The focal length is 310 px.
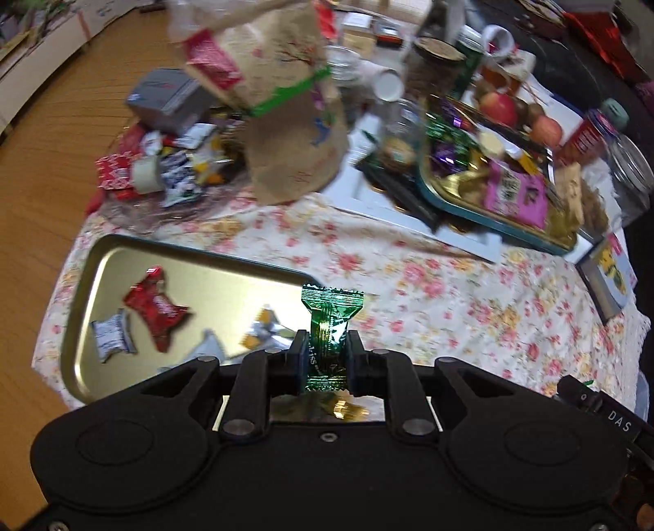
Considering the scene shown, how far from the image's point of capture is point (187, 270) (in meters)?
0.323

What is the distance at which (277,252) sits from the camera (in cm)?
34.7

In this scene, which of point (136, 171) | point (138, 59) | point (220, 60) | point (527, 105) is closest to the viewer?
point (220, 60)

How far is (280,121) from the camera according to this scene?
0.293 m

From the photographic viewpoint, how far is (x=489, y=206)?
351 millimetres

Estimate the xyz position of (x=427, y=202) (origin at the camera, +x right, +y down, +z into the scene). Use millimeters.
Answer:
(119, -78, 355)

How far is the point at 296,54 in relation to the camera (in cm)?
27.2

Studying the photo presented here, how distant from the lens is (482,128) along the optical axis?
360 millimetres

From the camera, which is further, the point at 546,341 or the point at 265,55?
the point at 546,341

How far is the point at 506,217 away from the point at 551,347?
0.633 feet

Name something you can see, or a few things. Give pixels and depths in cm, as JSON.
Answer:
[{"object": "small green foil-wrapped candy", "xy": [330, 327], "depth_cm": 13.9}, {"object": "flowered tablecloth", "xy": [429, 286], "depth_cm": 34.4}]

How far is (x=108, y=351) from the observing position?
26.5 centimetres

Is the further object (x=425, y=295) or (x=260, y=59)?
(x=425, y=295)

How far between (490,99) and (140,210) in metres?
0.570

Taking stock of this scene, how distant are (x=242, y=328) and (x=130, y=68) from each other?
4.553ft

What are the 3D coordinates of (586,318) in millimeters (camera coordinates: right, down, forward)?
(405, 83, 350)

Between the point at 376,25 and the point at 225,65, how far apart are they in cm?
46.4

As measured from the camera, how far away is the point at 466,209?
332 millimetres
